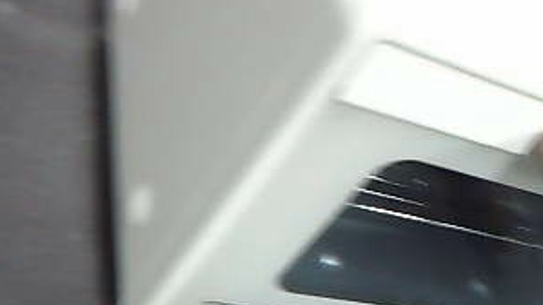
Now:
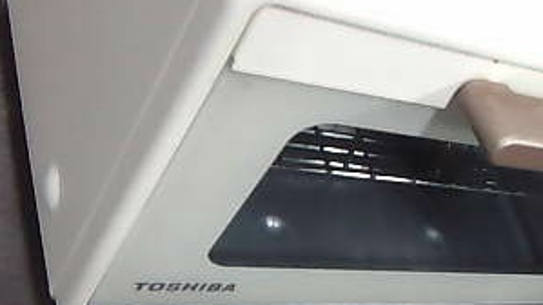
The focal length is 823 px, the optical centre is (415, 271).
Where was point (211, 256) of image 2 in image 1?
[277, 282]
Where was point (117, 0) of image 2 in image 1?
[223, 33]
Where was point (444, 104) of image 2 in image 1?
[522, 150]
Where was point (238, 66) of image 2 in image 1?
[343, 96]
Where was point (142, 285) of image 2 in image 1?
[209, 304]
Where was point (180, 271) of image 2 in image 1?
[246, 293]
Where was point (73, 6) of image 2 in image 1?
[175, 37]
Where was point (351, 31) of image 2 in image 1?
[448, 73]
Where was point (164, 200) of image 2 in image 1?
[247, 221]
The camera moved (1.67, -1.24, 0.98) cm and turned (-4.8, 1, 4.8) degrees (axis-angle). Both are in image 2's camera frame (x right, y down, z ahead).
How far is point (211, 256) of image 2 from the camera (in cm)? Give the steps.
Match in image 1: (277, 282)
Lens distortion: small
Corrected for the turn = (277, 282) rotated by (4.8, -1, -4.8) degrees = (260, 225)
Shift in x = 260 - 211 = 49 px
Pixels from centre = 260 - 415 = -155 px
Depth = (focal length * move right - pixels from centre * move ahead) / shift = (823 * 1.67 - (-155) * 0.98) / 49 = (1374.41 - (-151.9)) / 49 = 1526.31 / 49 = 31.1 cm
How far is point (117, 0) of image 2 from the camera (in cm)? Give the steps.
Match in image 1: (223, 33)
Lens distortion: small
Corrected for the turn = (223, 33) rotated by (4.8, -1, -4.8) degrees = (179, -27)
Shift in x = 179 - 117 = 62 px
Pixels from centre = 179 - 415 = -236 px
Depth = (focal length * move right - pixels from centre * move ahead) / shift = (823 * 1.67 - (-236) * 0.98) / 62 = (1374.41 - (-231.28)) / 62 = 1605.69 / 62 = 25.9 cm
